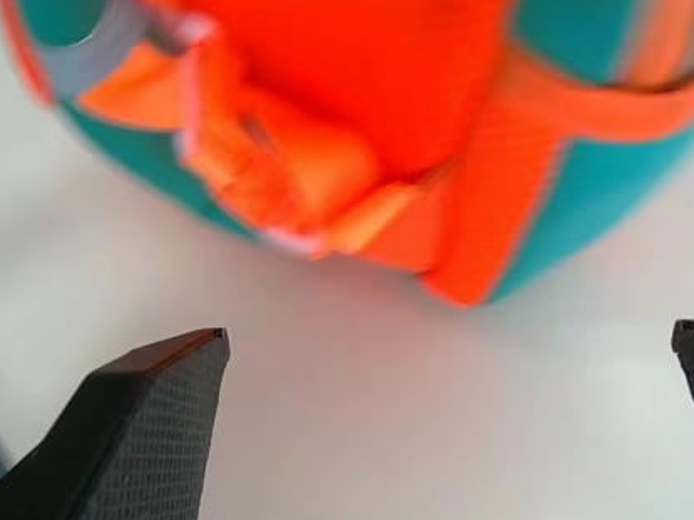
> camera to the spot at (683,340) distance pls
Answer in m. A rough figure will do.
~0.10 metres.
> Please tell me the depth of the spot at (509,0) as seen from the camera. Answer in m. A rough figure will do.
~0.11 metres.
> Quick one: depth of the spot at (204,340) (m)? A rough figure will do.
~0.10 metres.
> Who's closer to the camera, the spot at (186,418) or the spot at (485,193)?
The spot at (186,418).
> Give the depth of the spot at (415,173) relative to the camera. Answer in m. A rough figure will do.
~0.14 metres.
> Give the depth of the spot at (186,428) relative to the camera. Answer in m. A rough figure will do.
~0.09 metres.
